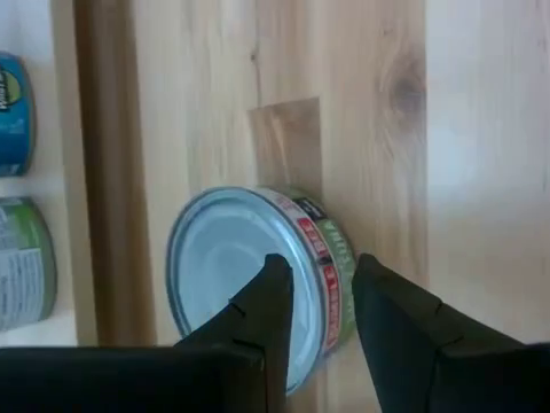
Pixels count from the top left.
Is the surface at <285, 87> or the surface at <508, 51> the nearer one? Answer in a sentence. The surface at <508, 51> is nearer the lens.
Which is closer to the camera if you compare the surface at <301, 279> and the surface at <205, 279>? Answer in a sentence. It's the surface at <301, 279>.
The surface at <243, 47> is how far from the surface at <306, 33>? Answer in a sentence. The distance is about 3.5 centimetres.
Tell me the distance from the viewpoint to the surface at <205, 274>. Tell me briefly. Roughly 14.6 centimetres.
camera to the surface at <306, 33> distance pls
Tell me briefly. Somewhere near 15.2 centimetres.
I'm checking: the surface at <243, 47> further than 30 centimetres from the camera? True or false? False.
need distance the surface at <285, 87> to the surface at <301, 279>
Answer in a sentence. It comes to 8.5 centimetres.
